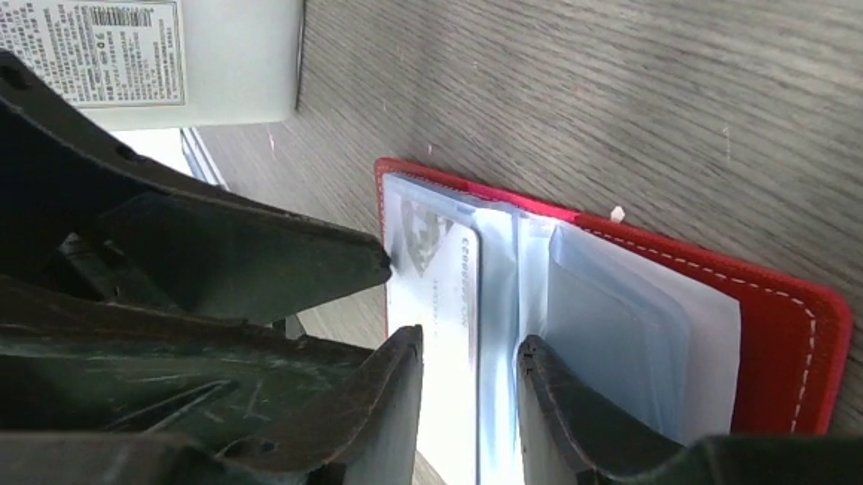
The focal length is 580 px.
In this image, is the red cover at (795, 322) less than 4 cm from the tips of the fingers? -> No
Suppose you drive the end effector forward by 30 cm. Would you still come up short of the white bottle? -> No
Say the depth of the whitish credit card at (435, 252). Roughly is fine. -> Approximately 16 cm
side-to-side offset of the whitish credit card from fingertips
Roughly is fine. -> Left 1 cm
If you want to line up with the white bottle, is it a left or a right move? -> Left
